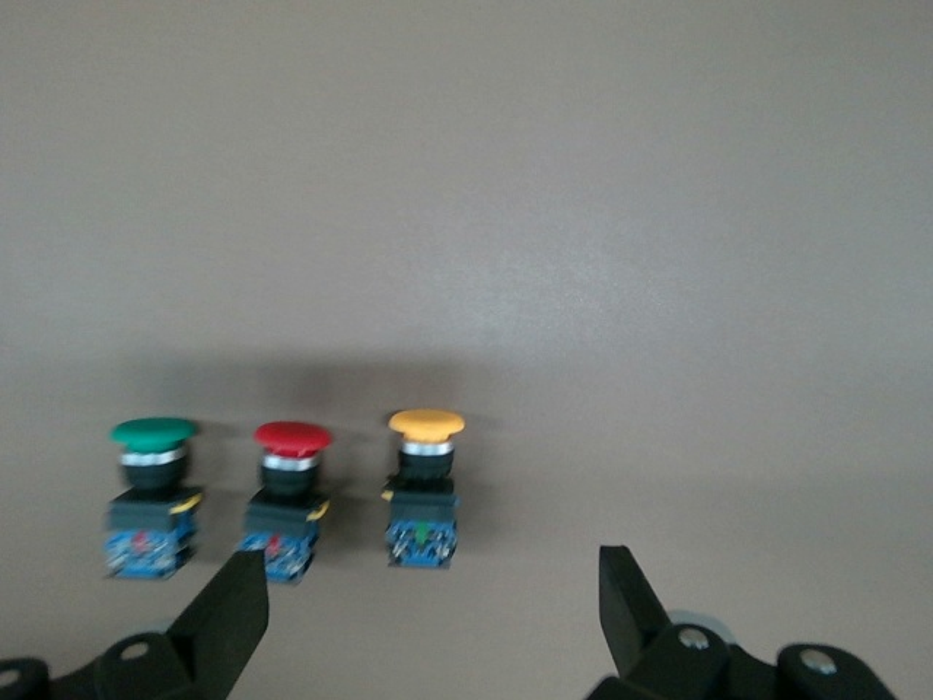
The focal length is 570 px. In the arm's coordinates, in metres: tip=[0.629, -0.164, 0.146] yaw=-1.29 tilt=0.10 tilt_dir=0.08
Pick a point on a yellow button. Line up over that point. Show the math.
Yellow button: pixel (423, 490)
Going straight down, the gripper lands at: (441, 462)
Error right in the picture ≈ -0.010 m
Error up in the picture ≈ -0.015 m
Picture right, in the arm's axes = (cos(yaw), sin(yaw)) = (cos(-1.29), sin(-1.29)) = (0.277, -0.961)
Picture up, in the arm's axes = (-sin(yaw), cos(yaw)) = (0.961, 0.277)
Move = error right · picture right + error up · picture up = -0.010 · (0.277, -0.961) + (-0.015) · (0.961, 0.277) = (-0.017, 0.005) m
Target = tip + move = (0.629, -0.164) + (-0.017, 0.005) = (0.612, -0.159) m
Length of the move = √((-0.017)² + 0.005²) = 0.018 m
Lined up already (within 0.02 m)? 0.018 < 0.02, so yes
